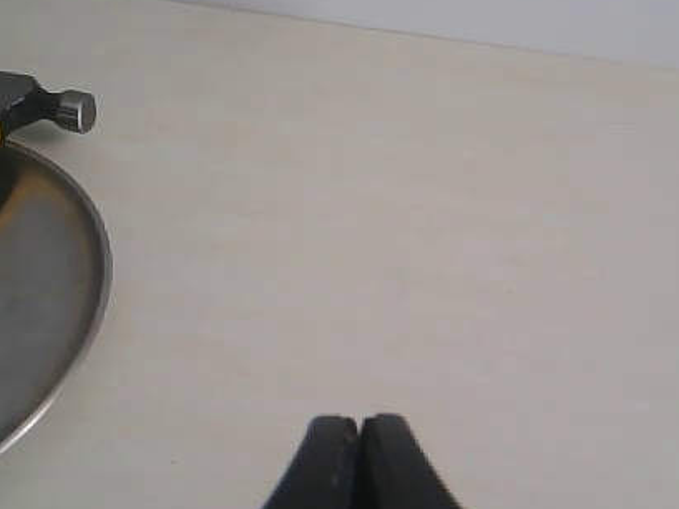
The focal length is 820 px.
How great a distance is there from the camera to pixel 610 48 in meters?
0.59

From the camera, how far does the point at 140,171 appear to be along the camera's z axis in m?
0.49

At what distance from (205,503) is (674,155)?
371 mm

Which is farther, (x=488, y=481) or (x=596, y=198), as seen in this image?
(x=596, y=198)

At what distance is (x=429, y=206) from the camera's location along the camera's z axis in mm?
484

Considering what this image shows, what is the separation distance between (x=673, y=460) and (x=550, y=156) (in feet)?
0.70

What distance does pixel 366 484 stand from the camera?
0.10 m

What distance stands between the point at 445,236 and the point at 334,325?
3.67 inches

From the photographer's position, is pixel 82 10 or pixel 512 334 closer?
pixel 512 334

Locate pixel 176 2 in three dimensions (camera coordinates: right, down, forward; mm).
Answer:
(-122, -190, 618)

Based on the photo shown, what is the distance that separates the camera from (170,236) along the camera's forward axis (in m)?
0.46

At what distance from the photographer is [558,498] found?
0.36 m

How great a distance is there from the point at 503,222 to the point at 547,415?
0.427 ft

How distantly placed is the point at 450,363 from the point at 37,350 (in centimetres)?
19.9

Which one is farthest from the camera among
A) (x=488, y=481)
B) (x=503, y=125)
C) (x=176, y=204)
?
(x=503, y=125)

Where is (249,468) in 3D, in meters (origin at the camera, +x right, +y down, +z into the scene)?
(-0.039, 0.094, 0.362)

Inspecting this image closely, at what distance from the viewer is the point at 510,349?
416 mm

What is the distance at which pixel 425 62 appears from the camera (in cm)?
58.6

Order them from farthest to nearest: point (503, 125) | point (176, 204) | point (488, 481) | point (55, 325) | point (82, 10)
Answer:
1. point (82, 10)
2. point (503, 125)
3. point (176, 204)
4. point (55, 325)
5. point (488, 481)

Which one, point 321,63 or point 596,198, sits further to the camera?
point 321,63

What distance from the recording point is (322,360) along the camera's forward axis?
0.40 meters

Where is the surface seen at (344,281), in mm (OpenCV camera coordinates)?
(3, 14, 441)

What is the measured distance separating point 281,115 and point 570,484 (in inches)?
11.57
